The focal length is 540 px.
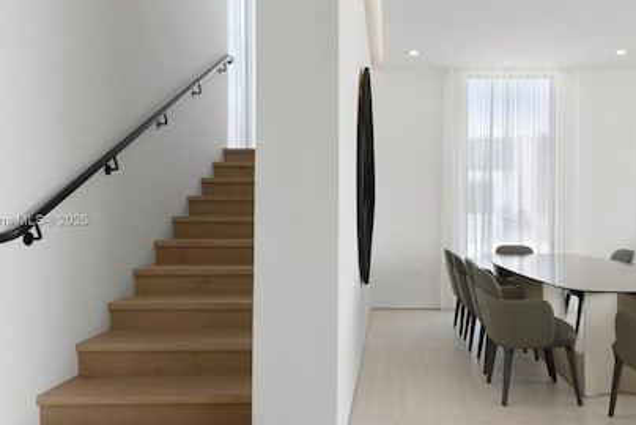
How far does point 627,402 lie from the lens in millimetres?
3084

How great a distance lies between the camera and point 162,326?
3055mm

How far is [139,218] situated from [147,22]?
1.26m

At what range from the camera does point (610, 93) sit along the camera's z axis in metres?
6.28

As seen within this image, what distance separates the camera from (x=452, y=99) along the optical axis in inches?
256

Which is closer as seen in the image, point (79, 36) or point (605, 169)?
point (79, 36)

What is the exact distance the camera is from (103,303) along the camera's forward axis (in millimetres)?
3088

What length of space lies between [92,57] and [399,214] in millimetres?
4244

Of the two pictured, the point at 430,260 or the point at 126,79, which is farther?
the point at 430,260

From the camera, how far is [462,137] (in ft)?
21.2

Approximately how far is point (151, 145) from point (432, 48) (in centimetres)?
332

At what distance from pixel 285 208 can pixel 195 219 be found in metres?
1.89

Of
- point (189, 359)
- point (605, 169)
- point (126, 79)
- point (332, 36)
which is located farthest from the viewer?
point (605, 169)

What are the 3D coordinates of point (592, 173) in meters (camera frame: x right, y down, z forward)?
(3.37, -0.47, 6.28)

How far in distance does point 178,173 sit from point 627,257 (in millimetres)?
4291

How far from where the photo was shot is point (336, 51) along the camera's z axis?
2218 mm

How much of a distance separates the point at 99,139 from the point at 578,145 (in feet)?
17.7

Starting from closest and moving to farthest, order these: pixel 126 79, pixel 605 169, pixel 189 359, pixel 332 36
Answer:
1. pixel 332 36
2. pixel 189 359
3. pixel 126 79
4. pixel 605 169

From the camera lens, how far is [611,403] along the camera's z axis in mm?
2839

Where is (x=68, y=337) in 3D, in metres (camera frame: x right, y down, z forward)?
(-1.17, 0.60, 2.76)

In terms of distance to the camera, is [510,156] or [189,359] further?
[510,156]

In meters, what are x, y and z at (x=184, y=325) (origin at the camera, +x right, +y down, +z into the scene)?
(-0.70, 0.61, 3.05)

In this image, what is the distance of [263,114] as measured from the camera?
226 centimetres
